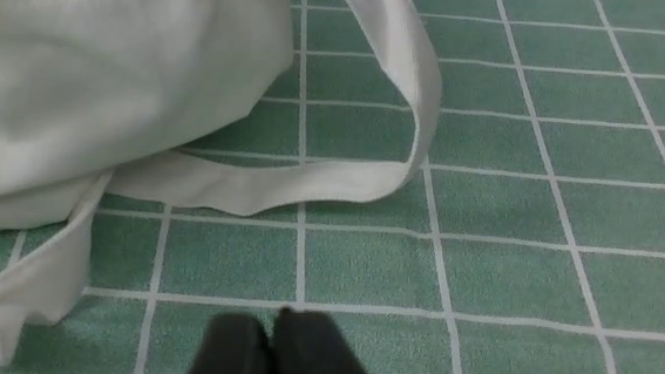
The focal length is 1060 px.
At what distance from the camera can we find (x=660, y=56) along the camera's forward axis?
51.7cm

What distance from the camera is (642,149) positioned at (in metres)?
0.455

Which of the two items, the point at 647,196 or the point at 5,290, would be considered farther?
the point at 647,196

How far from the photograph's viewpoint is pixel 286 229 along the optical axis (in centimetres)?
38.7

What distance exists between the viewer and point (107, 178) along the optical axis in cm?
37.5

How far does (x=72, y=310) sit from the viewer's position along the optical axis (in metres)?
0.345

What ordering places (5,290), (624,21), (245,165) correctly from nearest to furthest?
(5,290) < (245,165) < (624,21)

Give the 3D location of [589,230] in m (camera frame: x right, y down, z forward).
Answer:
(0.093, 0.015, 0.407)

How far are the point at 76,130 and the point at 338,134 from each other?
134mm

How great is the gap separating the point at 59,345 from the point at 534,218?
182mm

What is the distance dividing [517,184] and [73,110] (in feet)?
0.588

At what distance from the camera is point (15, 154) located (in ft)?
1.091

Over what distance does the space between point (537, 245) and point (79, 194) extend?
166 mm

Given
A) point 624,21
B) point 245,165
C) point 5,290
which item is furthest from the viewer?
point 624,21

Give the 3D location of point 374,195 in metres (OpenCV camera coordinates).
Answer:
(0.015, 0.003, 0.391)

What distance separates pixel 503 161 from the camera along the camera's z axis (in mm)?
436

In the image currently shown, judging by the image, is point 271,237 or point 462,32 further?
point 462,32

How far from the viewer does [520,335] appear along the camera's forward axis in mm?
359

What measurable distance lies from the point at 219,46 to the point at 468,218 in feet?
0.376

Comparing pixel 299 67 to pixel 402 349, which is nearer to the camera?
pixel 402 349

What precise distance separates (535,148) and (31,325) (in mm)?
217

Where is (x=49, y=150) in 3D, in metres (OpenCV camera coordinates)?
(-0.091, -0.011, 0.337)

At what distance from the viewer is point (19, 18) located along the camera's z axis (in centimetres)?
30.5
